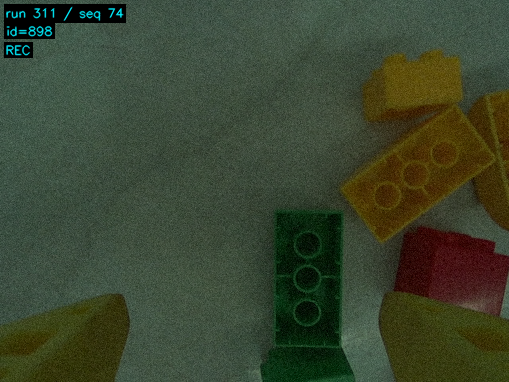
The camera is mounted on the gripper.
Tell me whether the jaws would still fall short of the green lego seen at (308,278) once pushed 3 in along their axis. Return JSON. {"result": false}
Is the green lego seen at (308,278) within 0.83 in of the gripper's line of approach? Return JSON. {"result": false}
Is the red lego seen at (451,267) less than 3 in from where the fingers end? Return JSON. {"result": false}
